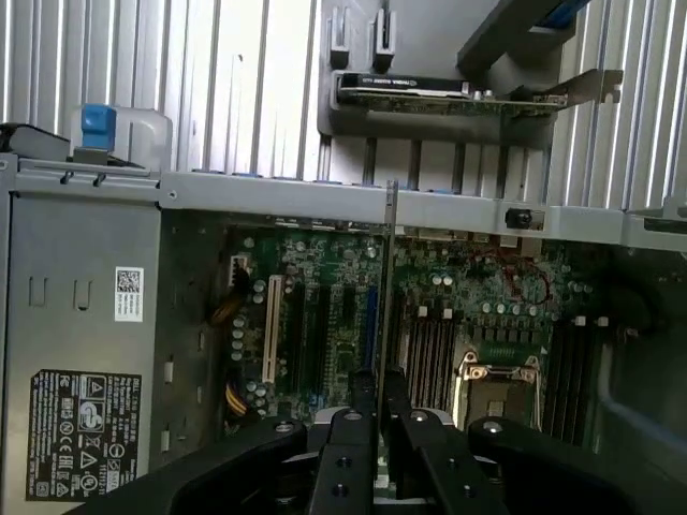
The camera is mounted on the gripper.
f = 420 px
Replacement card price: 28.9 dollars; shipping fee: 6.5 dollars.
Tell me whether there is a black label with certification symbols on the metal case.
Yes, there is.

camera to the processor socket near (x=499, y=386) distance pls
[centimeters] Round it.
36 centimetres.

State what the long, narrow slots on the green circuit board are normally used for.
Plugging in cards or memory modules

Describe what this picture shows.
A black gripper reaches over an open computer case with a green circuit board inside, while another circuit card lies in a grey holder on a ridged metallic surface.

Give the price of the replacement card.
The replacement card costs 28.9 dollars.

